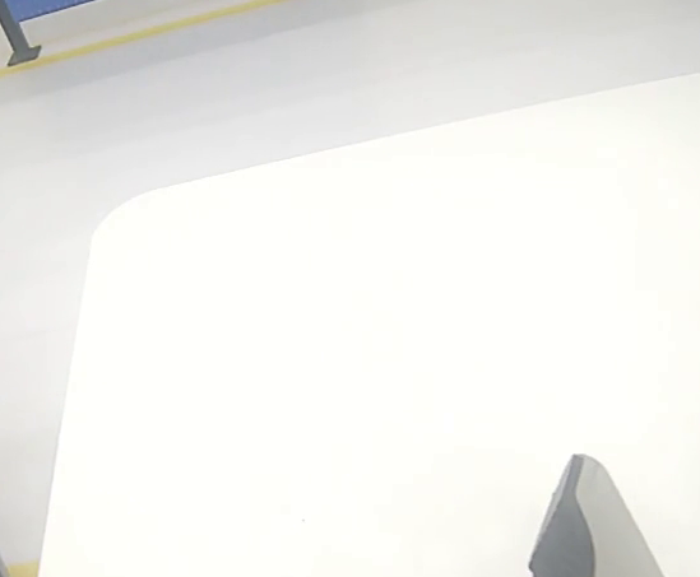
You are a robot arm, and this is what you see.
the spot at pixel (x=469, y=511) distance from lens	25.8 cm
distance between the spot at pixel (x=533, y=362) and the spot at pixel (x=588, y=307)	4.8 cm
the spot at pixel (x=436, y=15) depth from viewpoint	244.2 cm
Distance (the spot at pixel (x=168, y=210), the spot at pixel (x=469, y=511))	31.2 cm
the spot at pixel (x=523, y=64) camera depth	208.6 cm
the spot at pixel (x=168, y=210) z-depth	45.8 cm
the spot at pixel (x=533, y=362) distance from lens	31.9 cm
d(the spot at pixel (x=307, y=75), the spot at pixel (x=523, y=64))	68.1 cm
